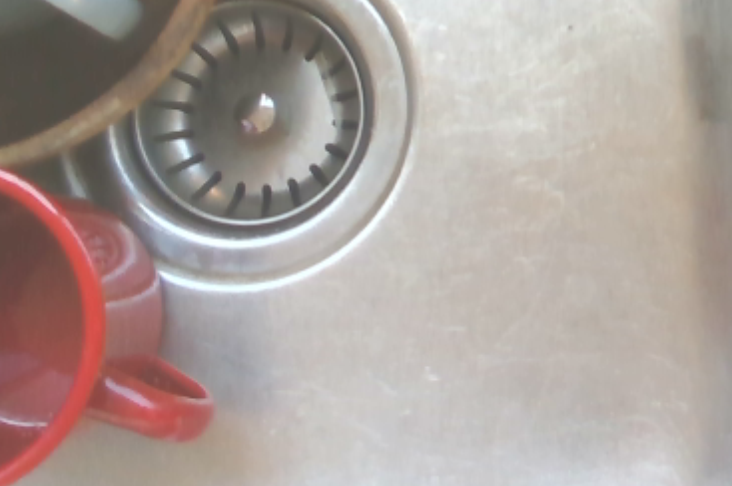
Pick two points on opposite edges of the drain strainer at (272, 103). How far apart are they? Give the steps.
True size: about 7.5 cm
Endpoints: (192, 212), (328, 28)
Apparent size = sqrt((328 - 192)^2 + (212 - 28)^2) = 229 px
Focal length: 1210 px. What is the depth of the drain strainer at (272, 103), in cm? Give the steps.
Depth = focal length * true size / apparent size = 1210 * 7.5 / 229 = 39.6 cm
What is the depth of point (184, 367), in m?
0.390
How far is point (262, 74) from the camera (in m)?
0.404
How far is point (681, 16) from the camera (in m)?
0.403
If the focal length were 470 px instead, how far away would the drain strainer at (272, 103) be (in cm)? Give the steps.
Depth = focal length * true size / apparent size = 470 * 7.5 / 229 = 15.4 cm
